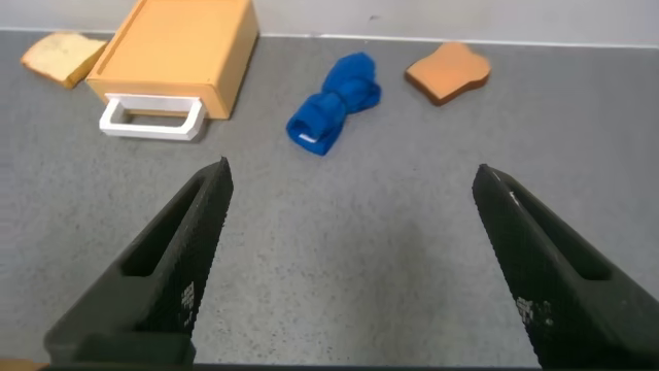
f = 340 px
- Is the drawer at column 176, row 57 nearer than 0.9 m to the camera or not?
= Yes.
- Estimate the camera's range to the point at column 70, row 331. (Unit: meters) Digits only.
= 0.062
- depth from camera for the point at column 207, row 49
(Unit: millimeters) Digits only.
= 496
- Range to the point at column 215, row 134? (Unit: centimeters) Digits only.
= 50.9
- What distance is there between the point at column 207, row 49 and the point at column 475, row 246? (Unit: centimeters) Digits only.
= 46.1
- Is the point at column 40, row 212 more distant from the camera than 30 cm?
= Yes.
